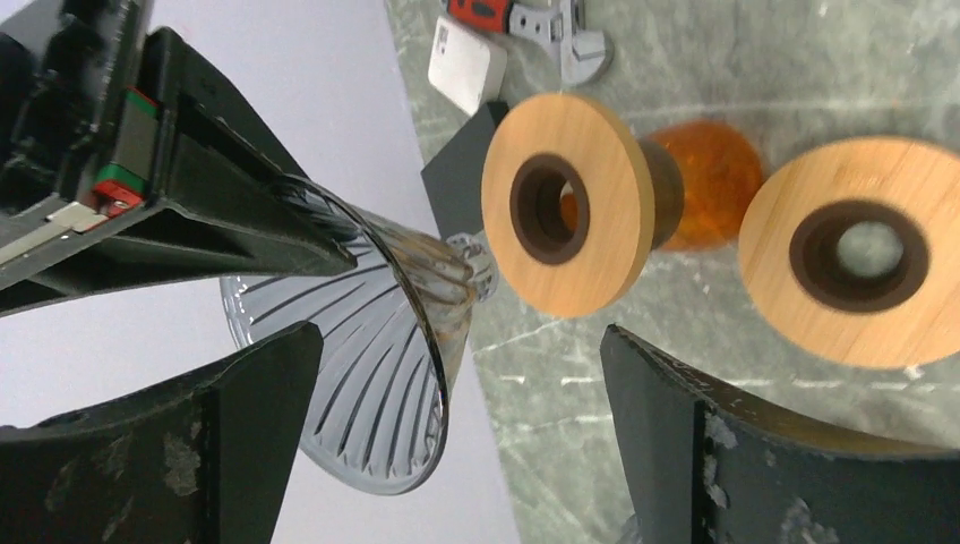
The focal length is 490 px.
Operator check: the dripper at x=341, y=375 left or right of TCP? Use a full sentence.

From the hand's current position, the dripper at x=341, y=375 is to the left.

